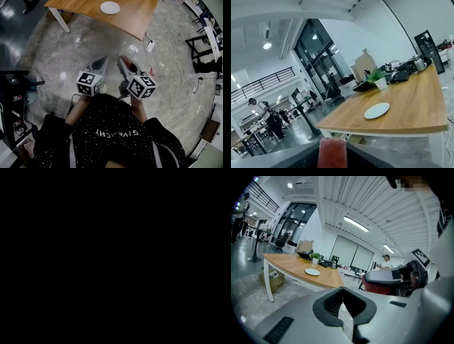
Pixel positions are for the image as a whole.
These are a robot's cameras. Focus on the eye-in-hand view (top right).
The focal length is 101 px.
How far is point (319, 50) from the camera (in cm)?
485.3
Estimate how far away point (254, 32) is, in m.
3.82
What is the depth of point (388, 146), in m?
1.11
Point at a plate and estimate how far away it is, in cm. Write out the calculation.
Position in the image: (376, 111)
Opposite edges: (364, 116), (390, 105)
Size in pixels = sqrt((390 - 364)**2 + (116 - 105)**2) = 28 px
Real size ~ 15.5 cm
Distance from the camera = focal length * real size / size in pixels = 101 * 15.5 / 28 = 55.9 cm
